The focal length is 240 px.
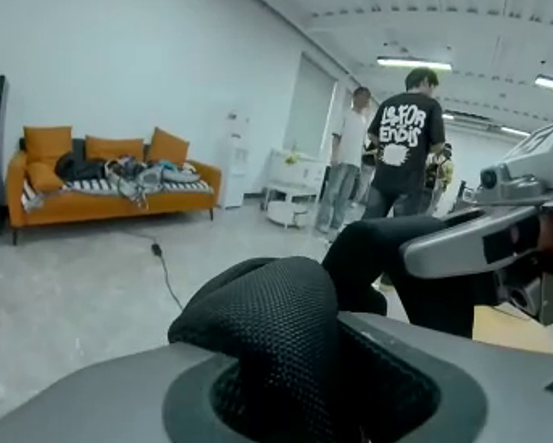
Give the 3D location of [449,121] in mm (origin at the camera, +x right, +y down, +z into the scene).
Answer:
(4850, -2791, 5406)

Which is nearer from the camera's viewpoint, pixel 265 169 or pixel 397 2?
pixel 397 2

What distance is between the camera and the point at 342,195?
3.03 m

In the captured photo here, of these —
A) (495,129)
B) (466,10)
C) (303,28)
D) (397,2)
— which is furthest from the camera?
(495,129)

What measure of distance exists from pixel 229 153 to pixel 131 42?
1.78 metres

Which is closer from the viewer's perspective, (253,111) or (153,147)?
(153,147)

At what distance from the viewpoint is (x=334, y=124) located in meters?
5.18

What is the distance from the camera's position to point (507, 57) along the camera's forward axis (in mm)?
2265

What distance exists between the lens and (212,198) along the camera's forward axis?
2650 mm

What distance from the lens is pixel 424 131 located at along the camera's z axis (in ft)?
4.75

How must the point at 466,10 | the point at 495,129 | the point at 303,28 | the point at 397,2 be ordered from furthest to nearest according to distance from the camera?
the point at 495,129
the point at 303,28
the point at 397,2
the point at 466,10

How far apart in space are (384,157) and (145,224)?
7.550 ft

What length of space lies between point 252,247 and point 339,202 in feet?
4.53

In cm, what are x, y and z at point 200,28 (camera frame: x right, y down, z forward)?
(-104.1, -236.0, 246.0)

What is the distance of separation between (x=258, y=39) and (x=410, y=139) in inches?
116.14

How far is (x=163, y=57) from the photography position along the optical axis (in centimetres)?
234.4

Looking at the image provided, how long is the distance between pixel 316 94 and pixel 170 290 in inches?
177.94

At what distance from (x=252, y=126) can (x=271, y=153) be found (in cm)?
65.2

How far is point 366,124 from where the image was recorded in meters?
2.79

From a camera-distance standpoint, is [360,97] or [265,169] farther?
[265,169]

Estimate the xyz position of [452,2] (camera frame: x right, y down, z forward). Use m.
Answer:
(2.121, -2.749, 1.792)

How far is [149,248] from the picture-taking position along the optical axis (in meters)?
1.92

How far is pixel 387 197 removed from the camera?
1.79 m
